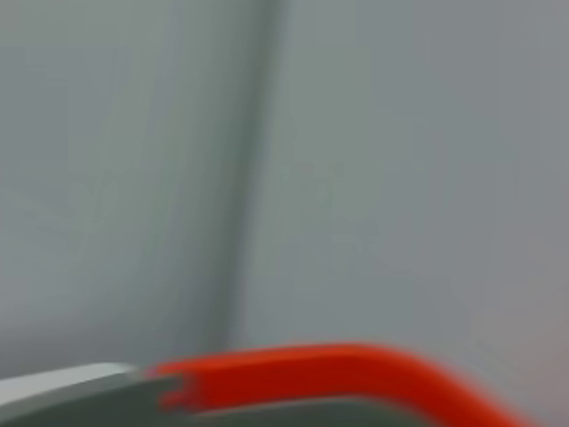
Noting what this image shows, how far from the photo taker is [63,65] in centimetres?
71.9

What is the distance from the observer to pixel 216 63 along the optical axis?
2.575 feet

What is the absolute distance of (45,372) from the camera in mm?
824

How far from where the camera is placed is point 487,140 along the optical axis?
1.957 ft

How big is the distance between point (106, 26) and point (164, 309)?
252 millimetres

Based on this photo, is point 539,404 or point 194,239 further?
point 194,239

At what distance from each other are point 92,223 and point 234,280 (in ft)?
0.385

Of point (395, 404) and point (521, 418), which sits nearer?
point (395, 404)

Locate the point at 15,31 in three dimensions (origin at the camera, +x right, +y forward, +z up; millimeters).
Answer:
(-174, 687, 118)

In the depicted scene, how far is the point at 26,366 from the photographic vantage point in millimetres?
815

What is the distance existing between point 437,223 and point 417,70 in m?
0.089

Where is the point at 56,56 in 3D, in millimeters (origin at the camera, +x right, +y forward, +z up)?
(-152, 712, 105)

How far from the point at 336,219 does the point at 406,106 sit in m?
0.103

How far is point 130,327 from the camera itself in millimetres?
857

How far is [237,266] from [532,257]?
0.944ft

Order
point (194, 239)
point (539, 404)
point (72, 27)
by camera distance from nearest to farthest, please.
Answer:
point (539, 404) < point (72, 27) < point (194, 239)

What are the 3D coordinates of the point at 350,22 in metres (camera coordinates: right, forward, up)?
(0.041, 0.673, 0.119)

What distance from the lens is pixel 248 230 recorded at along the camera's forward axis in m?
0.800

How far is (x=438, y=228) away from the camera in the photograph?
0.635m

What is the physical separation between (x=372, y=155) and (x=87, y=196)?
0.225 metres

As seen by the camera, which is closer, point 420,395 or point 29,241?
point 420,395

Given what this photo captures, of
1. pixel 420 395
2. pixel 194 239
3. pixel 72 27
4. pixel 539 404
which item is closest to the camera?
pixel 420 395

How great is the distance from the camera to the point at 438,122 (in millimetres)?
623
